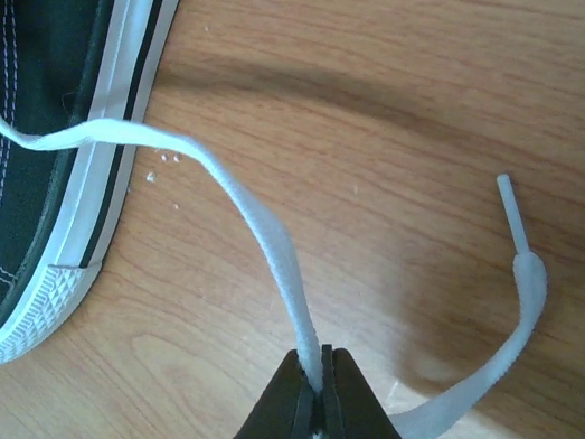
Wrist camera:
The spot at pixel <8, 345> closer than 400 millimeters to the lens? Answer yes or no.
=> yes
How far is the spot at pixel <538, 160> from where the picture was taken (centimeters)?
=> 9.7 centimeters
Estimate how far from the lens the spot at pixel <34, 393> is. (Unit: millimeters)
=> 210 millimeters
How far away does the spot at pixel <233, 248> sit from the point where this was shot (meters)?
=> 0.144 meters
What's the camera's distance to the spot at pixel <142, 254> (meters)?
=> 0.167 meters
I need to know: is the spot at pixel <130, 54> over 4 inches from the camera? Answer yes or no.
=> yes
